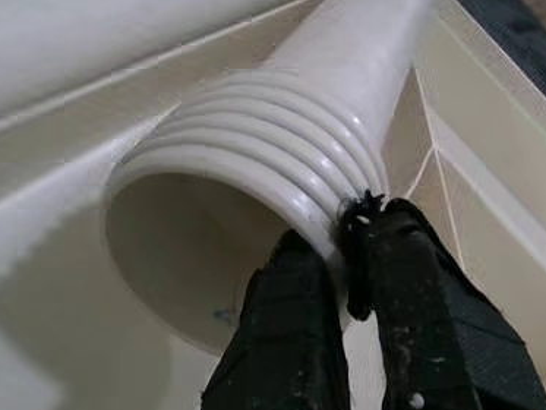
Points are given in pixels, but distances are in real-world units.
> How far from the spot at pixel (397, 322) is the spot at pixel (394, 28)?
10.7 centimetres
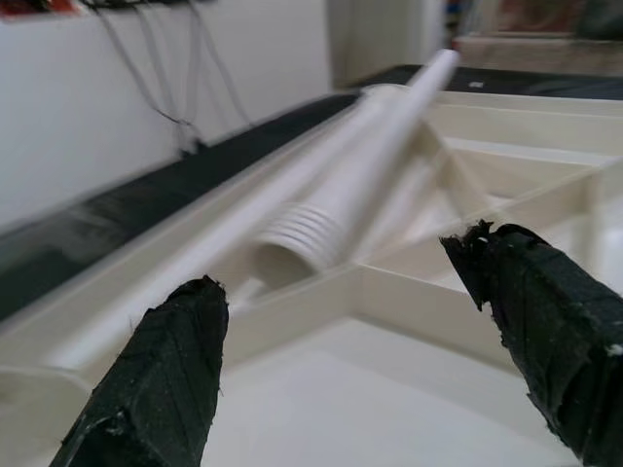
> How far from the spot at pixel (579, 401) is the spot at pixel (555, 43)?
105.2 centimetres
